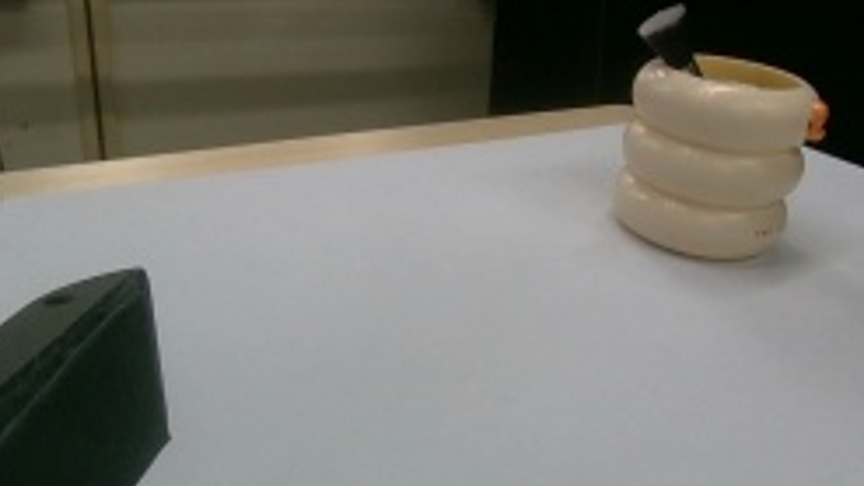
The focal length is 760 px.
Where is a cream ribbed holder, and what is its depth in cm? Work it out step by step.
Position in the image: (718, 131)
Endpoints: (622, 138), (801, 174)
Size in the image = √((801 − 622)² + (174 − 138)²) = 183 px
True size ≈ 9.9 cm
Depth = focal length × true size ÷ size in the image = 760 × 9.9 ÷ 183 = 41.1 cm
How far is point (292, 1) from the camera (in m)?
1.622
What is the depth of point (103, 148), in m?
1.499
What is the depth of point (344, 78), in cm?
177.4
